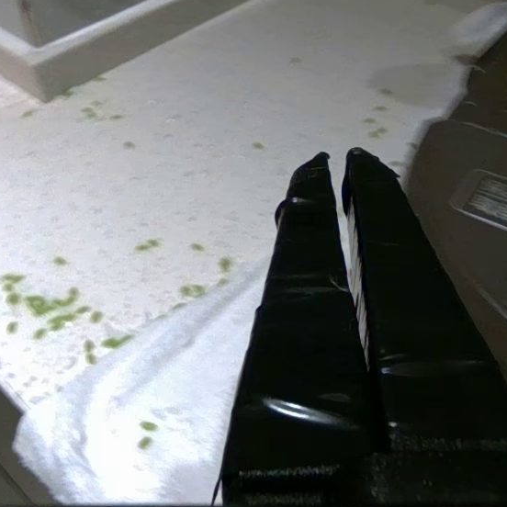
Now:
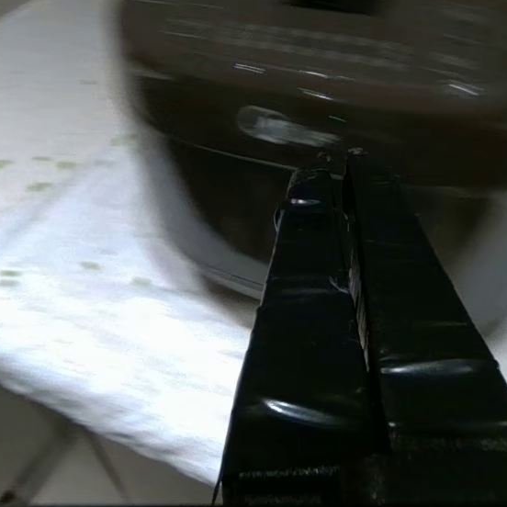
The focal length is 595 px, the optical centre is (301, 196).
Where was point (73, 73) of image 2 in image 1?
[242, 131]
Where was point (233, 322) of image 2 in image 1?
out of view
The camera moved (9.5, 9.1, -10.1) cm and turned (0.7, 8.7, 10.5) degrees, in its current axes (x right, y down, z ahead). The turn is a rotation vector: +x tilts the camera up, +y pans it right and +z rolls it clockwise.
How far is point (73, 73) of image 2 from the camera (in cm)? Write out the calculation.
In image 1: (242, 131)
Lens distortion: small
Without the rotation = (242, 131) rotated by (-0.7, -8.7, -10.5) degrees = (139, 157)
Disparity in y = 157 - 73 = 84 px
Pixels from centre = 157 - 196 = -39 px
Depth = (focal length × move down - pixels from centre × move ahead) / disparity = (595 × 9.1 - (-39) × (-10.1)) / 84 = (5414.5 - 393.9) / 84 = 5020.6 / 84 = 59.8 cm
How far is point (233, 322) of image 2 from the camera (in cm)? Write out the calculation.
In image 1: out of view, so can't triangulate
Depth by eye ≈ 36.9 cm
